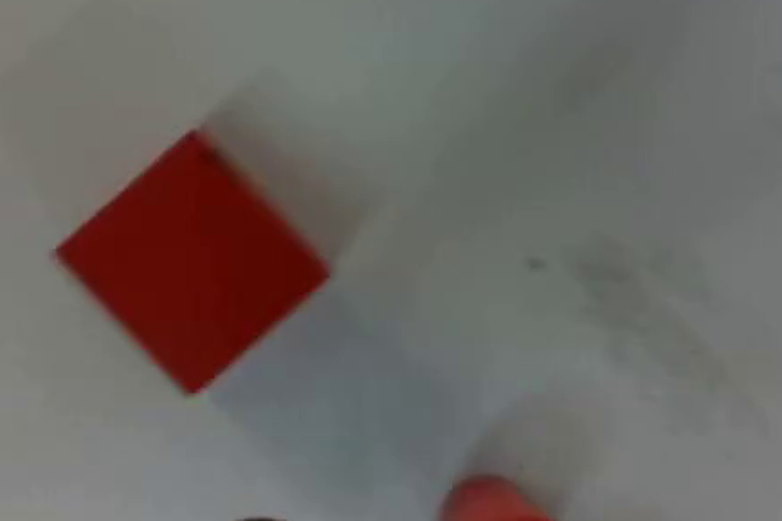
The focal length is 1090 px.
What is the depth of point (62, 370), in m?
0.299
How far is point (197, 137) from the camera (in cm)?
25.6
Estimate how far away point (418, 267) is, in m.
0.305
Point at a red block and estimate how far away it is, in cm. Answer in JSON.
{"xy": [190, 255], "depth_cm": 25.4}
